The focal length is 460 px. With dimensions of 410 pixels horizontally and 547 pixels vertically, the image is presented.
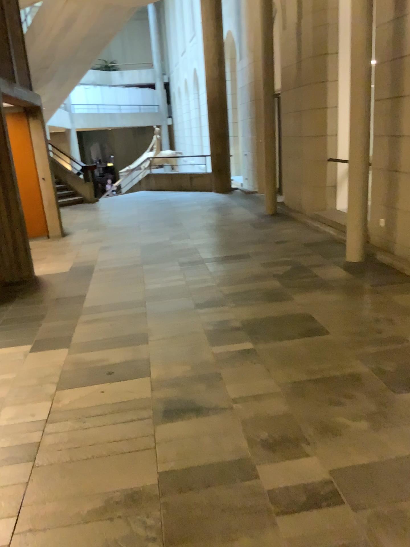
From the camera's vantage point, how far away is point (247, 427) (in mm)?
2395

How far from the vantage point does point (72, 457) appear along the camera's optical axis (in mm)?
2271

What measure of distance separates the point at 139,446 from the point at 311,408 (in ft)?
3.13

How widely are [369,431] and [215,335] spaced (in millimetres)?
1460

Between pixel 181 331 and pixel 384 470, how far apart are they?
1922 millimetres

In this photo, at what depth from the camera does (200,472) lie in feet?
6.91

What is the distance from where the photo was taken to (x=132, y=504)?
196 cm

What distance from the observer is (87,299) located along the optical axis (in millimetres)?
4559

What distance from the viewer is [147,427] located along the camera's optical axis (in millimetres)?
2465

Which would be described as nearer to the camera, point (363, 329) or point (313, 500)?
point (313, 500)

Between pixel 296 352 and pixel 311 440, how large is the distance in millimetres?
937

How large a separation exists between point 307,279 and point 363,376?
6.15 ft

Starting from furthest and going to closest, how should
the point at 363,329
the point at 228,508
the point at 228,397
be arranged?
the point at 363,329 → the point at 228,397 → the point at 228,508

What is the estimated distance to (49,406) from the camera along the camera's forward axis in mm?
2729

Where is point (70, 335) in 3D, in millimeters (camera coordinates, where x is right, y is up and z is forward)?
(-1093, -556, 3736)

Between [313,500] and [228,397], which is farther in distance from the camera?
[228,397]

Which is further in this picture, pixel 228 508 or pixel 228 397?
pixel 228 397

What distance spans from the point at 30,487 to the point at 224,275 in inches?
122

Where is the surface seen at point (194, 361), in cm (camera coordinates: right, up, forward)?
(-7, -64, 314)

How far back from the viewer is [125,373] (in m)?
3.05

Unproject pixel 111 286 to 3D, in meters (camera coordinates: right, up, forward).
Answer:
(-0.99, -0.20, 4.86)

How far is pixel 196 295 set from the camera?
4.39 m

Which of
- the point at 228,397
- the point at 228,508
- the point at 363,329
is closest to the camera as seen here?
the point at 228,508
